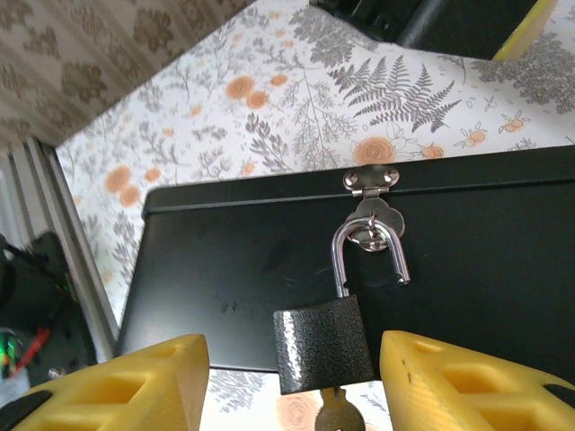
[request] For alignment with the silver shackle at (350, 226), would you move the gripper left or right?
[reply] right
[request] How far ahead of the fingertips is the silver shackle at (350, 226), measured along the gripper's pointing direction? Give it in centimeters. Roughly is fine. Digits only.
[reply] 5
[request] Please report the left/right offset of the padlock at (322, 352) from the gripper. Give it in centimeters. Roughly is fine.
[reply] 1 right
[request] How big a vertical shift, in the tool frame, aims the gripper at the silver shackle at (350, 226)? Give it in centimeters. Roughly is fine.
[reply] 1 up
